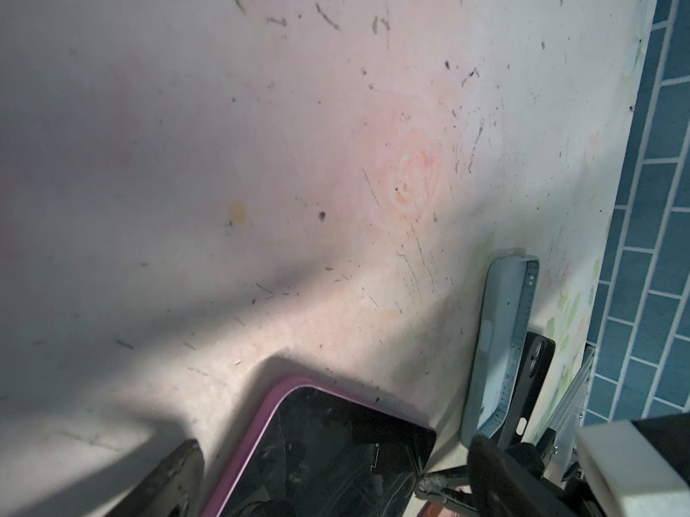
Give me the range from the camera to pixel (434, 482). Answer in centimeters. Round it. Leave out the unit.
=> 19
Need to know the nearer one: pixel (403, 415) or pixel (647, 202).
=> pixel (403, 415)
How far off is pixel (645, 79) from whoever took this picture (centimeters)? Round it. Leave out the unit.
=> 43
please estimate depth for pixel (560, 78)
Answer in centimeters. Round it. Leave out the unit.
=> 23
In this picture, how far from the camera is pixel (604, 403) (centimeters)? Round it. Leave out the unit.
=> 59
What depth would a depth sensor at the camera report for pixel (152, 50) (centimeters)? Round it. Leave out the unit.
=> 7
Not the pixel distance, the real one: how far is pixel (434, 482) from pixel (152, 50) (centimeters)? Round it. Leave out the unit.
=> 25
